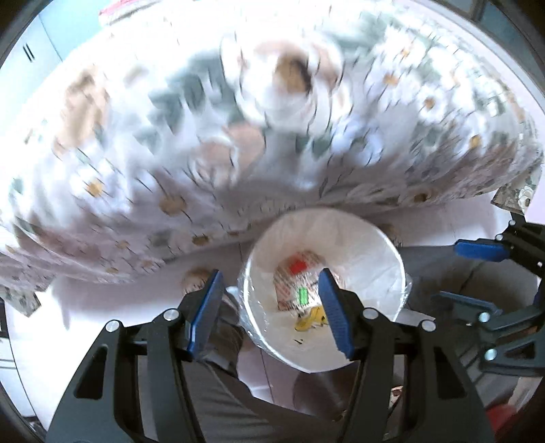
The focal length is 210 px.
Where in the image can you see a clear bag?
(361, 239)

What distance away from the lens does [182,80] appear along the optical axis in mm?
99

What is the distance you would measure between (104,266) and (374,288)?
442 millimetres

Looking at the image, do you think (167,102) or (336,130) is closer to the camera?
(167,102)

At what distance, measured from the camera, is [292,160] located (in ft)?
0.464

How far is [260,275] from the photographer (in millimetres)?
332

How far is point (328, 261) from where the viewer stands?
51.3 cm

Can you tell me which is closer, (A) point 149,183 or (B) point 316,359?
(A) point 149,183

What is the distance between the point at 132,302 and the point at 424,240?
3.230 ft

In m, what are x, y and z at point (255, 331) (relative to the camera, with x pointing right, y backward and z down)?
(-0.020, -0.253, 0.144)

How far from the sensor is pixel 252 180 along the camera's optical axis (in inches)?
5.71

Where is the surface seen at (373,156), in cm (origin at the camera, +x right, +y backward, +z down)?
(8.3, -14.7, -5.4)

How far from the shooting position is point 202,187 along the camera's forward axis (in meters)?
0.139

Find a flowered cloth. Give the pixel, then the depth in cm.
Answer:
[238, 153], 12.7 cm

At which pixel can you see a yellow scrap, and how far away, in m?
[308, 320], 0.424 m

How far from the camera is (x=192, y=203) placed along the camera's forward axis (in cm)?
15.5

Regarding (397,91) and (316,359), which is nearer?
(397,91)

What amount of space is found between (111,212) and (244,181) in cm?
10.8

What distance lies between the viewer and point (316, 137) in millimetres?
131

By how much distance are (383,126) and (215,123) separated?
12.0cm
